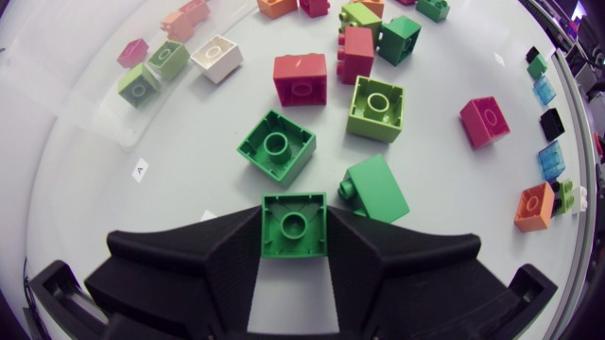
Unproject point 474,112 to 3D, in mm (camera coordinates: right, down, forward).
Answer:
(126, -29, 108)

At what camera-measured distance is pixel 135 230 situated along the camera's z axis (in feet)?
0.42

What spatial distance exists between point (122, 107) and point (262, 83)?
0.12 meters

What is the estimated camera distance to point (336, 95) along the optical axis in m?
0.15

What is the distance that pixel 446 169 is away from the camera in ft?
0.39

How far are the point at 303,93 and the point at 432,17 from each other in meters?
0.19

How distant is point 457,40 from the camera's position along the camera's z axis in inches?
6.20

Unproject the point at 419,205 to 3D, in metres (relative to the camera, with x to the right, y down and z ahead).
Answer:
(0.077, 0.031, 0.113)

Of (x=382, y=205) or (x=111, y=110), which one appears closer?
(x=382, y=205)

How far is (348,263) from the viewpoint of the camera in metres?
0.06

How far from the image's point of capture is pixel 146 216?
0.13 m

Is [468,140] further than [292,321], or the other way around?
[468,140]

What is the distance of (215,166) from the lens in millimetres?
139

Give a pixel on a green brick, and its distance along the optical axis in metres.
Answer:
[294,225], 0.101 metres

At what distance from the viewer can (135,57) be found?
114 mm

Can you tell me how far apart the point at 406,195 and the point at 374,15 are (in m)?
0.13

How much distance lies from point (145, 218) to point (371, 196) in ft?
0.52

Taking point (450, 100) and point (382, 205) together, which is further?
point (450, 100)
